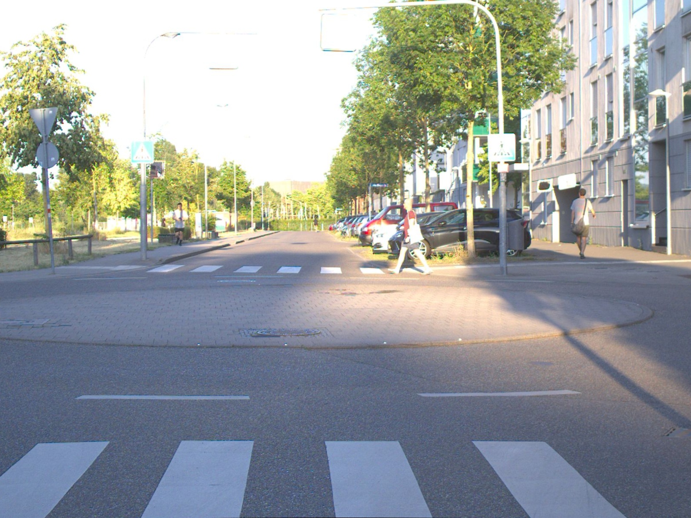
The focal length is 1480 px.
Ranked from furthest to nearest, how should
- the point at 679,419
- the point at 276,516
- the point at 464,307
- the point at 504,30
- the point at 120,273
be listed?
the point at 504,30 > the point at 120,273 > the point at 464,307 > the point at 679,419 > the point at 276,516

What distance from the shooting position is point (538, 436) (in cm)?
1074

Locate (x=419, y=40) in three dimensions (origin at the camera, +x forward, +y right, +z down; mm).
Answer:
(37816, 1891, -5540)

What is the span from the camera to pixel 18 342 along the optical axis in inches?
689

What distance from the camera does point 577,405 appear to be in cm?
1251

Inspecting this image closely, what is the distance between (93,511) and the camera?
7942 mm

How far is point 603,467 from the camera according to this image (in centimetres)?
956

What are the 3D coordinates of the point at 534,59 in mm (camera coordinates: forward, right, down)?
(40665, 5202, -5441)

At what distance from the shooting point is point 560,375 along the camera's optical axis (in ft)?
48.5

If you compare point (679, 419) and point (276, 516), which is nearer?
point (276, 516)

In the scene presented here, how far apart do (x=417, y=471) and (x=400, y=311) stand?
12.3 meters

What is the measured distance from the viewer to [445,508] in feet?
26.7

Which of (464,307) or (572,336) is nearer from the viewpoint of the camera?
(572,336)

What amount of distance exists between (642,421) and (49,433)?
4602 mm

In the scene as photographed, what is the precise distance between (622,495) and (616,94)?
44.4m

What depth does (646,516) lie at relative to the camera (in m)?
7.98

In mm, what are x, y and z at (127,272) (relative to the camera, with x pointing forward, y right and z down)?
(33428, -4934, 298)

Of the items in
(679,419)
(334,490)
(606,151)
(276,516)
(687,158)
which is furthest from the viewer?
(606,151)

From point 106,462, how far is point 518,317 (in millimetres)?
11772

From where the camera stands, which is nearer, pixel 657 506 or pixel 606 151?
pixel 657 506

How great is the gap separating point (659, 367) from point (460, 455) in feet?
19.9

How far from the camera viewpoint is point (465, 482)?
29.1ft

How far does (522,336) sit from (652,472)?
8.81m
